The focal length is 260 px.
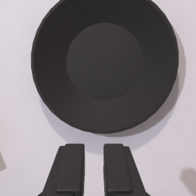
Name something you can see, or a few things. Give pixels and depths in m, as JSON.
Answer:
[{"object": "plate", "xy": [104, 58], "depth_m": 0.279}]

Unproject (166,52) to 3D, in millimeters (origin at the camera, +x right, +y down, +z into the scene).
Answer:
(66, -44, 258)

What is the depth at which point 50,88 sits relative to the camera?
0.274 metres

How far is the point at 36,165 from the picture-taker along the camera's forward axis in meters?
0.297

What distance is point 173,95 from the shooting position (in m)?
0.276

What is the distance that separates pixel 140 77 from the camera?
274mm

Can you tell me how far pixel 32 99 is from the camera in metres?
0.295

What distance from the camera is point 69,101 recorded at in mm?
277

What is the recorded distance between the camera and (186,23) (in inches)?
10.70

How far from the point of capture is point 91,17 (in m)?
0.276

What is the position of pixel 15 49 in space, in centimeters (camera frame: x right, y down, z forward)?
(-9.3, -5.4, 29.6)
